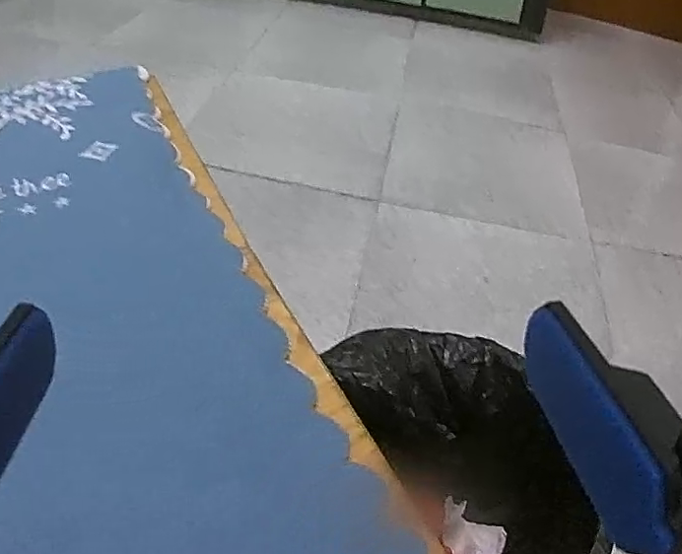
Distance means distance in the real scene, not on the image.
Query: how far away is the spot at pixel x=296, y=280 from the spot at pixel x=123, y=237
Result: 0.72 m
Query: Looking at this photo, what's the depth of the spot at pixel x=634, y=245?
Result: 1.29 m
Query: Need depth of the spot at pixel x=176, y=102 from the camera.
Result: 1.51 m
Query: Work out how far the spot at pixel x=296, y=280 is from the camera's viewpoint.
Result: 1.11 m
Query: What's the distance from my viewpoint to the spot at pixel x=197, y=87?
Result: 1.59 m
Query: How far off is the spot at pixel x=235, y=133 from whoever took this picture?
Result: 1.44 m
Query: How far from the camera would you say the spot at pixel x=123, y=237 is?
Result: 0.40 m
